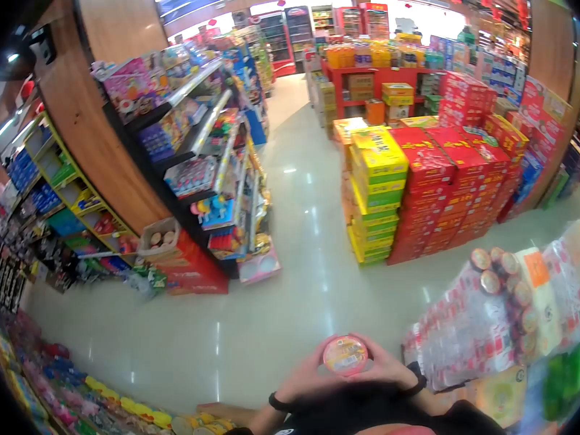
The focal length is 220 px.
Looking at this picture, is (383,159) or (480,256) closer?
(480,256)

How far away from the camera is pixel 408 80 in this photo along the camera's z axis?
208.4cm

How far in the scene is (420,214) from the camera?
3.764 ft

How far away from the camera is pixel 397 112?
7.533 ft

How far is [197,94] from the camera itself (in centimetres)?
123.6

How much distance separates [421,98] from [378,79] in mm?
617

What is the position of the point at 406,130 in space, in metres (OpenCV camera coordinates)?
(0.742, -0.556, 1.201)

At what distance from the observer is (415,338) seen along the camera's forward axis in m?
0.95

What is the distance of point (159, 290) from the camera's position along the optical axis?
171.9cm

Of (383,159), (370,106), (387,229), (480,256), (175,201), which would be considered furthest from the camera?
(370,106)

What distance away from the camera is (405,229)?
1240 millimetres

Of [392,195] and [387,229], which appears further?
[387,229]

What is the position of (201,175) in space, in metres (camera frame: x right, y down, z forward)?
(-0.457, -0.215, 1.070)

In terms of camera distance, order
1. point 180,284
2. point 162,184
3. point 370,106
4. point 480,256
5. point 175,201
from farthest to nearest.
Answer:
point 370,106 → point 180,284 → point 175,201 → point 162,184 → point 480,256

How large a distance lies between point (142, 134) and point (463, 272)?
147.5 cm

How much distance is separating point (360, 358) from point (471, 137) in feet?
4.69

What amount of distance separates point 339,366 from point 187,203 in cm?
114.5

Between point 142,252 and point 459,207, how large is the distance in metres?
1.98

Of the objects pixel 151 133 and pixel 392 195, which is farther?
pixel 392 195

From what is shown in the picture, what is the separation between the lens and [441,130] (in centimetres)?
127.1

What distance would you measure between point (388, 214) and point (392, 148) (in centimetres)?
38.7

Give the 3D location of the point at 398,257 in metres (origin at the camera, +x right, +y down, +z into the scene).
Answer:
(0.809, 0.306, 1.513)

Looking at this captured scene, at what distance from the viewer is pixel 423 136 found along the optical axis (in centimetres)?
108.8
